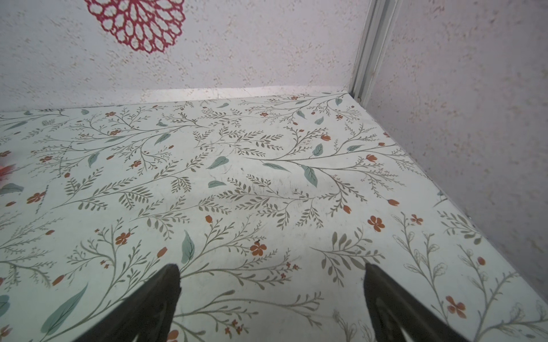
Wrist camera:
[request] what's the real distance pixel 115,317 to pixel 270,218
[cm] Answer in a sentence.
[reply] A straight line from pixel 115,317 to pixel 270,218 would be 15.7 cm long.
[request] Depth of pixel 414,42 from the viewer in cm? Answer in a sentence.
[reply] Measured from the camera, pixel 414,42 is 32.2 cm away.
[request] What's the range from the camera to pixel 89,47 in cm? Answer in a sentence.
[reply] The distance from the camera to pixel 89,47 comes out to 37.5 cm.
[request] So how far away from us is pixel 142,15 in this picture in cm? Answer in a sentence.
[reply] In this image, the depth of pixel 142,15 is roughly 35.5 cm.
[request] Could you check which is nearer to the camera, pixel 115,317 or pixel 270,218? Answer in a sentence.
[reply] Pixel 115,317 and pixel 270,218 differ in depth, and the closer of them is pixel 115,317.
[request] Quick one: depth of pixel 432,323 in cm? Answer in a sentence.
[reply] The z-distance from the camera to pixel 432,323 is 6.0 cm.
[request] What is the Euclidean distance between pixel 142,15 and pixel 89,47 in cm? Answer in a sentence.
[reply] The direct distance between pixel 142,15 and pixel 89,47 works out to 12.7 cm.
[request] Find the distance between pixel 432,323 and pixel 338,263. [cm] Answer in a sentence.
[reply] Pixel 432,323 and pixel 338,263 sit about 12.3 cm from each other.
